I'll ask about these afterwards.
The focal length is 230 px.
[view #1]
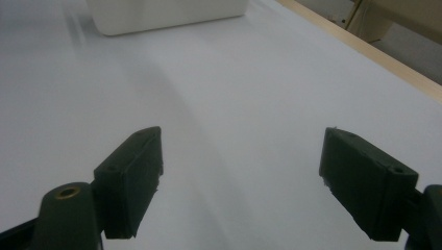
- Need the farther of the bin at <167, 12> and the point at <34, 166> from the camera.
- the bin at <167, 12>
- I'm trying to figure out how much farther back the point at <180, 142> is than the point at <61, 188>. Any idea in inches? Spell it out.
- six inches
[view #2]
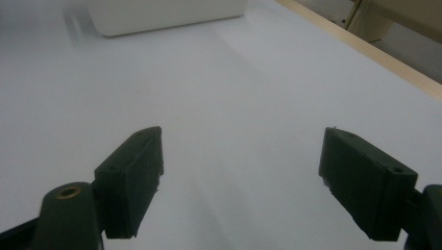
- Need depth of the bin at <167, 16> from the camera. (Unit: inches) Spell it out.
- fourteen inches
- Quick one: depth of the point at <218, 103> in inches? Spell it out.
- eleven inches
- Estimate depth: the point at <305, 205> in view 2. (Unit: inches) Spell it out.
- eight inches
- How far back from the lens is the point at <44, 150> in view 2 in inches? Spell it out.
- eight inches
